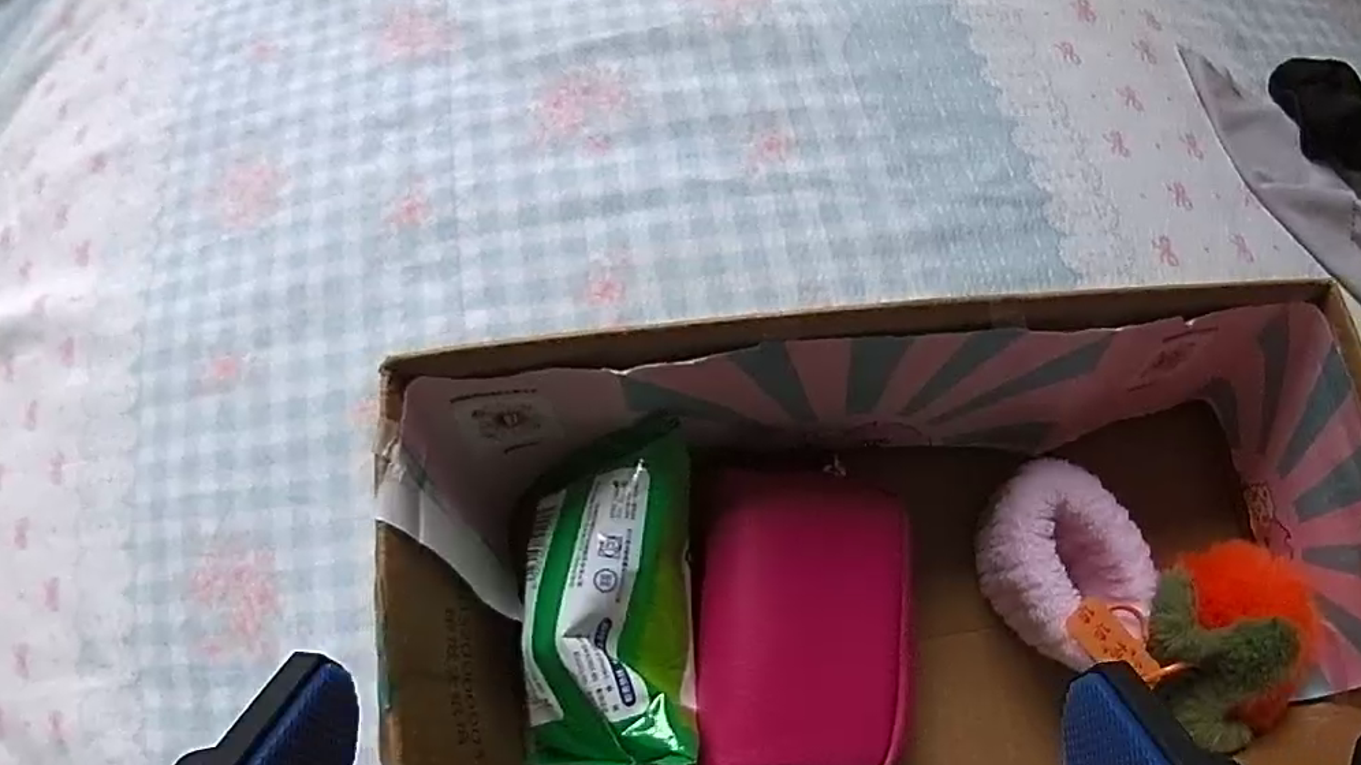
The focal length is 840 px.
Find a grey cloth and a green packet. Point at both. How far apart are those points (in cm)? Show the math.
Grey cloth: at (1331, 215), depth ~ 34.9 cm
Green packet: at (611, 683), depth ~ 22.9 cm
Offset across the image ~ 40.2 cm
Depth offset = 34.9 - 22.9 = 12.0 cm
Distance = sqrt(offset across the image**2 + depth offset**2) = sqrt(40.2**2 + 12.0**2) = 42.0 cm
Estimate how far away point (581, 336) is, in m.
0.22
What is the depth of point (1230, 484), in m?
0.30
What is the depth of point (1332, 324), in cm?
23.5
